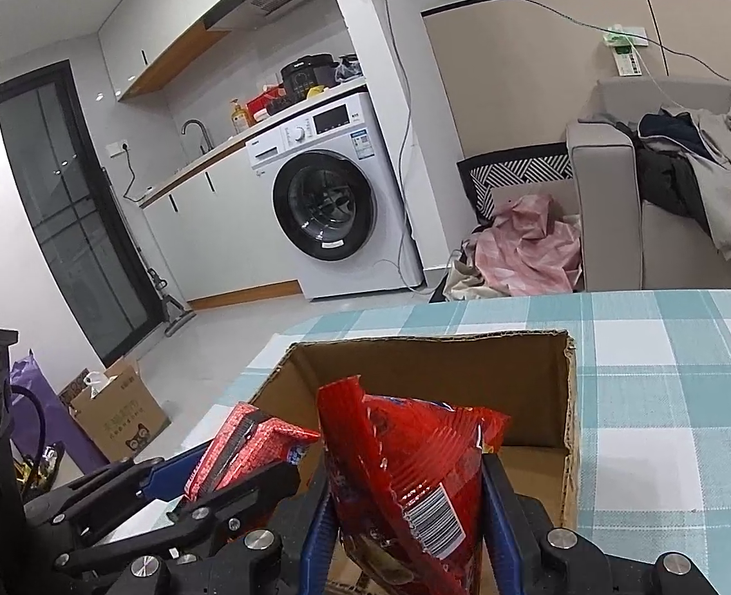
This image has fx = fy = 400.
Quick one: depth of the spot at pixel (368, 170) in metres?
1.462 m
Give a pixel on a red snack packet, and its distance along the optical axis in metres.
(423, 502), 0.080 m
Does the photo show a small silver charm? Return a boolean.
false
